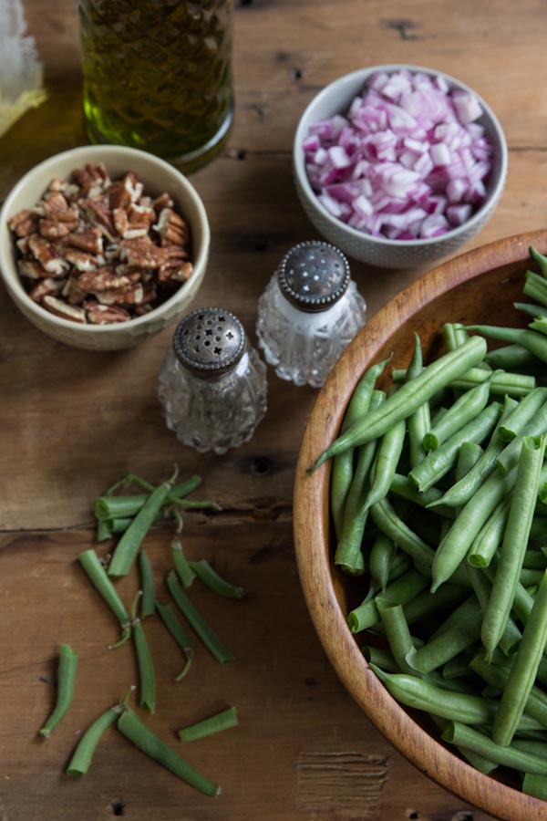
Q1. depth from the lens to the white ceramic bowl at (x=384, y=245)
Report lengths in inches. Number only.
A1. 29.1

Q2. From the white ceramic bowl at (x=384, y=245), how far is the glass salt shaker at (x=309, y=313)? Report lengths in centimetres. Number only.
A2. 5.3

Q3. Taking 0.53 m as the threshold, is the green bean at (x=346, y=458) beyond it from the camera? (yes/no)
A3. yes

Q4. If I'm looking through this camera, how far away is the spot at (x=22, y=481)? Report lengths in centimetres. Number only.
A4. 74.8

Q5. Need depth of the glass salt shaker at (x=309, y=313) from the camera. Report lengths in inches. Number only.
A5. 28.5

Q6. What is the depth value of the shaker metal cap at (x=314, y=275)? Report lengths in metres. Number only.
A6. 0.705

